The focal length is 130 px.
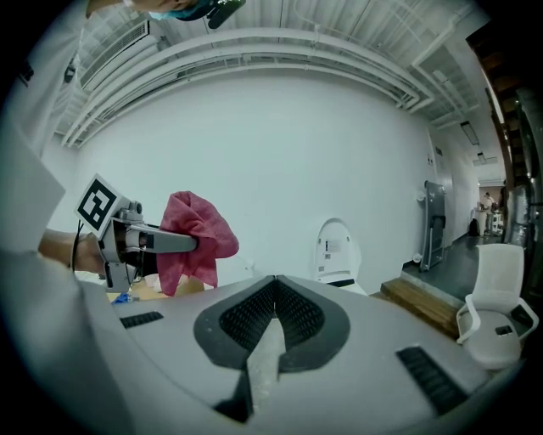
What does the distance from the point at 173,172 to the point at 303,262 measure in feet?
4.819

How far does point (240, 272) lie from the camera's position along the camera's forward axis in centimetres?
81.5

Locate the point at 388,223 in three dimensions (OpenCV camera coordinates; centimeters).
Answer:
(122.2, 9.4, 108.7)

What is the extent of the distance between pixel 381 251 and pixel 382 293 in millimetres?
521

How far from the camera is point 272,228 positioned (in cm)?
106.0

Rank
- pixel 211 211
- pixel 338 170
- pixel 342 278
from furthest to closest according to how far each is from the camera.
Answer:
1. pixel 338 170
2. pixel 342 278
3. pixel 211 211

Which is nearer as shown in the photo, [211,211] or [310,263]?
[211,211]

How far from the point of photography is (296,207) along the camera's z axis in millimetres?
1059

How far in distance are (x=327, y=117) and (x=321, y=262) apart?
135.0 cm

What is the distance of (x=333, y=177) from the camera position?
3.472 ft

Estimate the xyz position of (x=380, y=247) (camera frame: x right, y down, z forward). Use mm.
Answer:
(1134, 353, 1094)

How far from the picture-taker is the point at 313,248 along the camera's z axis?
42.41 inches

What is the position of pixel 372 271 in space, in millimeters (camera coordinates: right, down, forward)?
(1073, 615, 1102)

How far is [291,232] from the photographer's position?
3.497 feet

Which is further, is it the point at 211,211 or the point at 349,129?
the point at 349,129

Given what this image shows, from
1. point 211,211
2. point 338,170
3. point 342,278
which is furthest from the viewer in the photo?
point 338,170

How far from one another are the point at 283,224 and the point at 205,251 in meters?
0.894

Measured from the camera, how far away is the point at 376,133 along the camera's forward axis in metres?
1.049

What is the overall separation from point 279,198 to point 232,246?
34.27 inches

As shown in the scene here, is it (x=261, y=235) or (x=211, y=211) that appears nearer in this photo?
(x=211, y=211)

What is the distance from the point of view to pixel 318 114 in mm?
1025

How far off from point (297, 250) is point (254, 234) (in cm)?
39.1

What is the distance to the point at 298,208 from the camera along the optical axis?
106.0 cm
